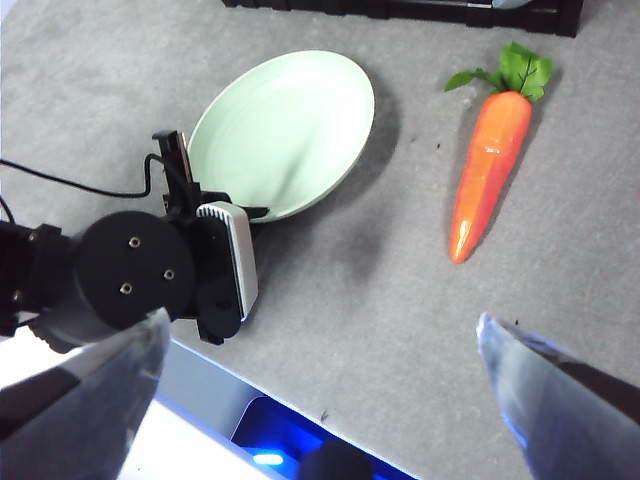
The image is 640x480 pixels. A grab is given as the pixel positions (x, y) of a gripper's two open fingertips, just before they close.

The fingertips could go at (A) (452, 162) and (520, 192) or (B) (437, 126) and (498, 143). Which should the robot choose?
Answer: A

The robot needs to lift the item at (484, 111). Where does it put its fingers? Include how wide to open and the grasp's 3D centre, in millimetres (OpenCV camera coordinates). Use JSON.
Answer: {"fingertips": [[450, 175], [517, 192]], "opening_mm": 54, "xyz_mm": [126, -45, 367]}

